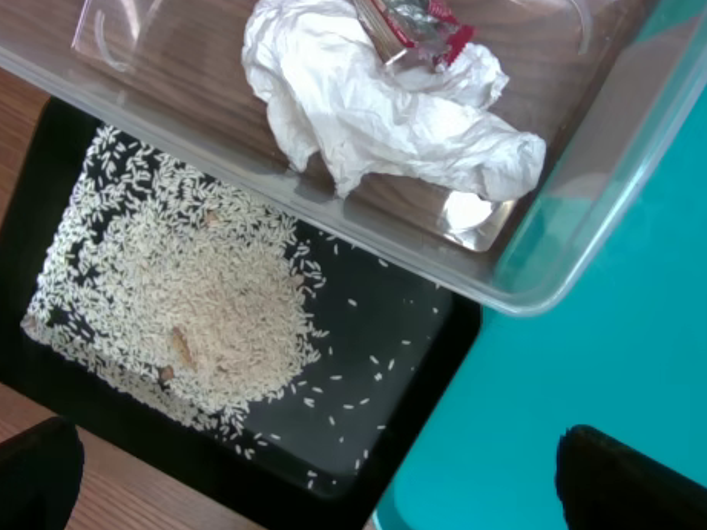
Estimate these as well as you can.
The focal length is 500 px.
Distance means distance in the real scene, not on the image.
Euclidean the spot at column 270, row 472–the spot at column 332, row 434: 5 centimeters.
camera-to-spot at column 332, row 434 distance: 32 centimeters.
camera-to-spot at column 424, row 245 distance: 28 centimeters.
the spot at column 75, row 346 depth estimate: 33 centimeters.
